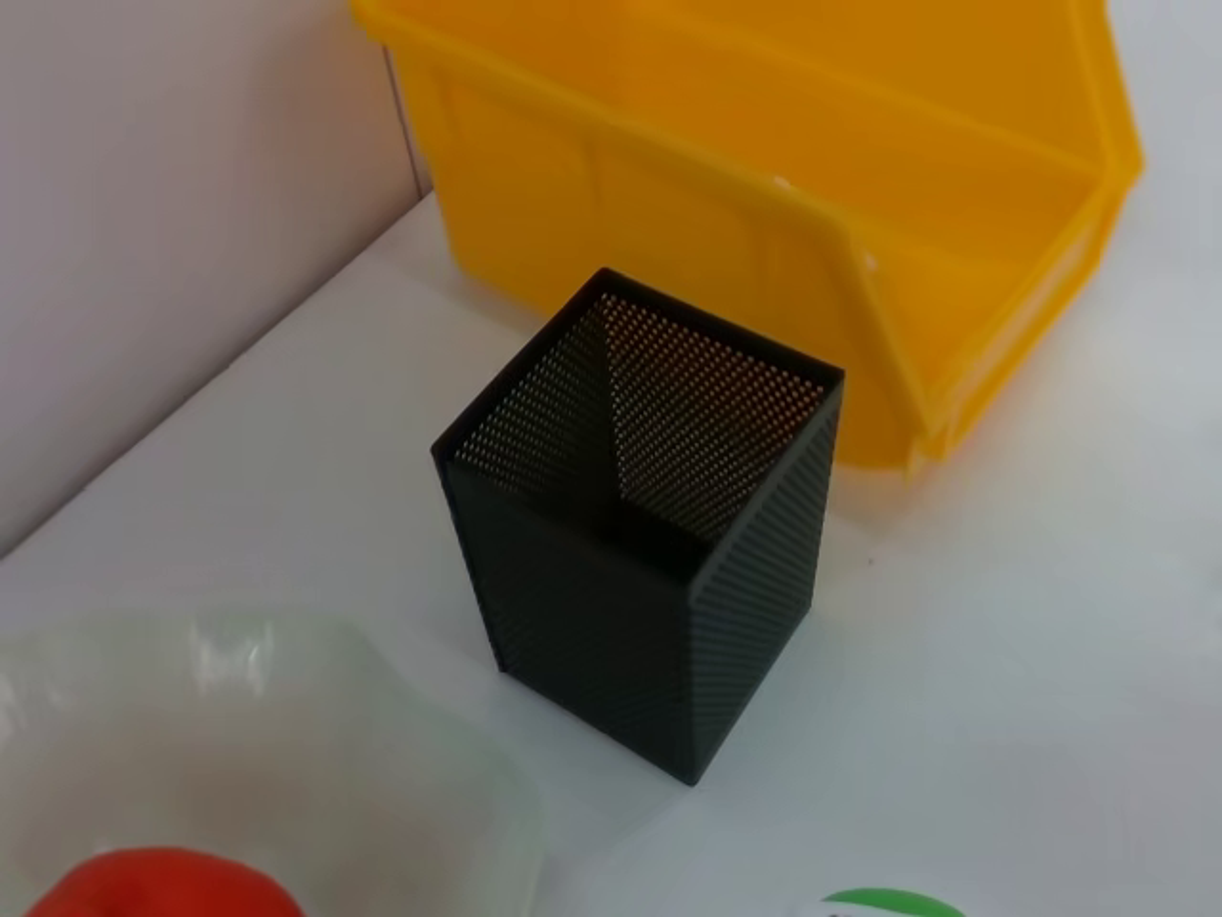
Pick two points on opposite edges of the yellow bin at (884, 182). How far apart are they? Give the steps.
Real span ≈ 23.0 cm
Edge pixels: (449, 234), (1108, 234)
Span in the image = 1108 − 449 = 659 px
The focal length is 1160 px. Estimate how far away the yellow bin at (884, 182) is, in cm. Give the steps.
Depth = focal length × real span / span in the image = 1160 × 23.0 / 659 = 40.5 cm
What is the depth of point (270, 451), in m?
0.42
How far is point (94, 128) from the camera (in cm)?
36.0
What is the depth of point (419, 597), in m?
0.38
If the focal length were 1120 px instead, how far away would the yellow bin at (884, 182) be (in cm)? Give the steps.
Depth = focal length × real span / span in the image = 1120 × 23.0 / 659 = 39.1 cm
